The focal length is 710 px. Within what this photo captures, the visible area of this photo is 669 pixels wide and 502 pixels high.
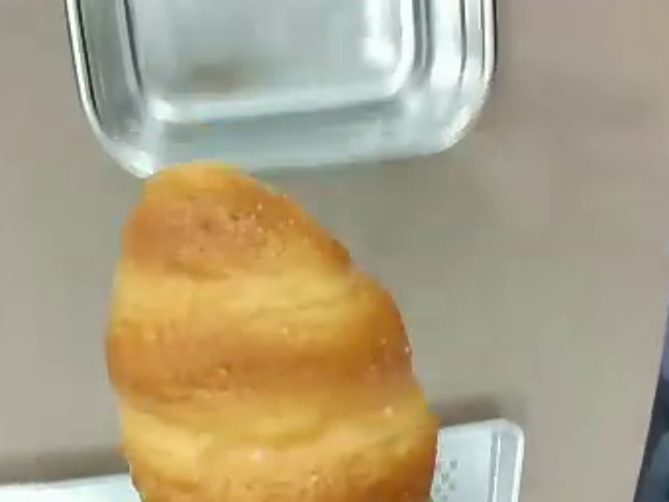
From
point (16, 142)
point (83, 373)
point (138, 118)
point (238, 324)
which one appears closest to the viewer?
point (238, 324)

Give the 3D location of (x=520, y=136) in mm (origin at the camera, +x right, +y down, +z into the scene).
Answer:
(77, -48, 285)

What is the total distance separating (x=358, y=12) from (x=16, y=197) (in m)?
0.148

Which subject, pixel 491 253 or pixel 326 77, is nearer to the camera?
pixel 326 77

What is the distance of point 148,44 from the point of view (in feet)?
0.799

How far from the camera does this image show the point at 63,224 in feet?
0.854

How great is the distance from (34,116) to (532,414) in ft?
0.852

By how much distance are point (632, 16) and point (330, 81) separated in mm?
137

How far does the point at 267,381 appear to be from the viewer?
92 millimetres

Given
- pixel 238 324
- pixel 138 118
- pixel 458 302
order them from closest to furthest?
pixel 238 324 < pixel 138 118 < pixel 458 302

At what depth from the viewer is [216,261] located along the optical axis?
0.309 feet

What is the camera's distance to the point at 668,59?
28.7cm

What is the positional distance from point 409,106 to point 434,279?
0.087m

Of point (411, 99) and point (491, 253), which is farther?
point (491, 253)

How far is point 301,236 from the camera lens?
99 millimetres

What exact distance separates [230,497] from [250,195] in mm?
41

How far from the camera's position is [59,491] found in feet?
0.960

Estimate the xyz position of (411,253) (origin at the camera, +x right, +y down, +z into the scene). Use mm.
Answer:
(32, 1, 291)

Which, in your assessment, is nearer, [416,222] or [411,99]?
[411,99]

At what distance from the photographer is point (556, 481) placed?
1.141 feet

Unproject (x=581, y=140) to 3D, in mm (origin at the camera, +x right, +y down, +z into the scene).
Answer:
(106, -48, 291)

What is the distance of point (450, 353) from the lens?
0.310 metres

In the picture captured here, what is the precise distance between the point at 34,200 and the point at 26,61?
0.054 meters
